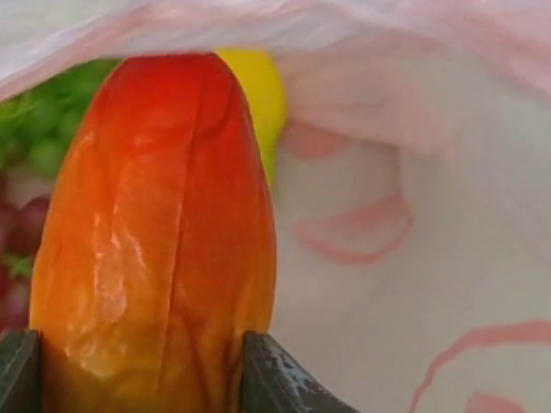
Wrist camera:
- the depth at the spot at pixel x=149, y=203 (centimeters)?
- Looks like 13.4 cm.
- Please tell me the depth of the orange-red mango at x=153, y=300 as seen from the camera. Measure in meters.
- The orange-red mango at x=153, y=300 sits about 0.129 m away.
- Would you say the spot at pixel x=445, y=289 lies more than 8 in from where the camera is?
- Yes
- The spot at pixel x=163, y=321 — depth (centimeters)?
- That's 12.8 cm.
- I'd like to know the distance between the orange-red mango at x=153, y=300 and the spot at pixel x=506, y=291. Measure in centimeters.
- ~26.1 cm
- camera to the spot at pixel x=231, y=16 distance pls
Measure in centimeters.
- It's roughly 15.8 cm from the lens.
